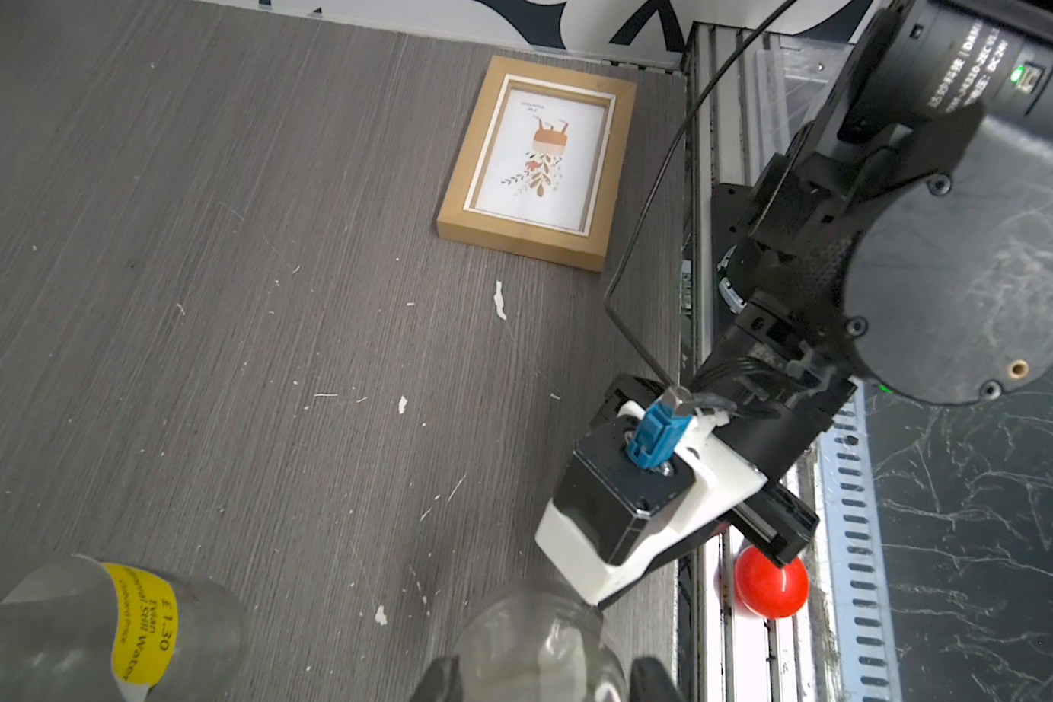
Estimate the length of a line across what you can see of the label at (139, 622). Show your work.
Real size ≈ 2.8 cm
Edges: (117, 625), (177, 619)
Size in the image = √((177 - 117)² + (625 - 619)²) = 60 px
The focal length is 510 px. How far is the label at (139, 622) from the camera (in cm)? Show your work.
Distance from the camera = focal length · real size / size in the image = 510 · 2.8 / 60 = 23.8 cm
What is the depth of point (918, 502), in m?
0.372
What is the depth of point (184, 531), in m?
0.337
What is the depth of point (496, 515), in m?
0.352
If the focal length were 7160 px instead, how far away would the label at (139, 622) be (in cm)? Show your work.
Distance from the camera = focal length · real size / size in the image = 7160 · 2.8 / 60 = 334.1 cm
